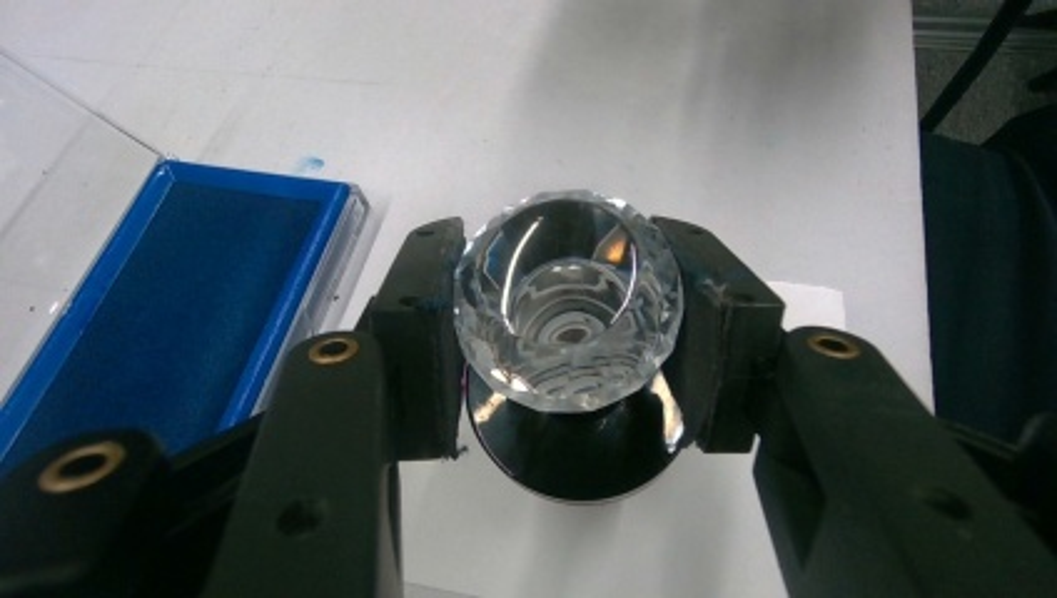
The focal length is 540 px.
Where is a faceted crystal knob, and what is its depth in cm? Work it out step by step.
Pixel: (567, 272)
Edges: (569, 193), (569, 412)
Apparent size = 412 - 193 = 219 px
Physical size ≈ 4.1 cm
Depth = focal length * physical size / apparent size = 540 * 4.1 / 219 = 10.1 cm
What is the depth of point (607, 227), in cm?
10.1
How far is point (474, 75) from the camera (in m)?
0.232
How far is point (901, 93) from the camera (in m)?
0.201
